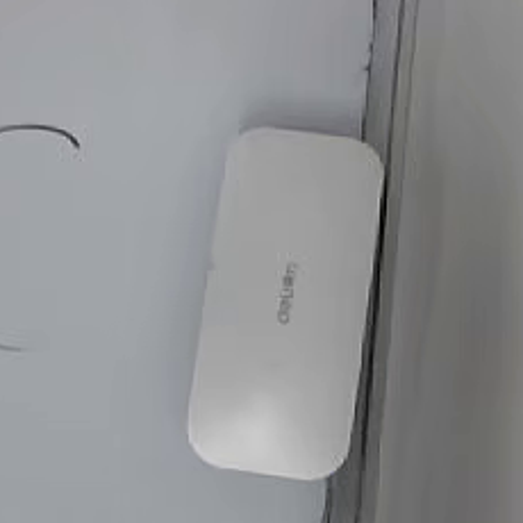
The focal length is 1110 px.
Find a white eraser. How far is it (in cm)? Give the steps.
Pixel: (292, 267)
Edges: (263, 471), (311, 134)
Apparent size = sqrt((311 - 263)**2 + (471 - 134)**2) = 340 px
Physical size ~ 13.1 cm
Depth = focal length * physical size / apparent size = 1110 * 13.1 / 340 = 42.8 cm
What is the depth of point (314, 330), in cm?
41.6
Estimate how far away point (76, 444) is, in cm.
41.4
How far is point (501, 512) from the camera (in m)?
0.41
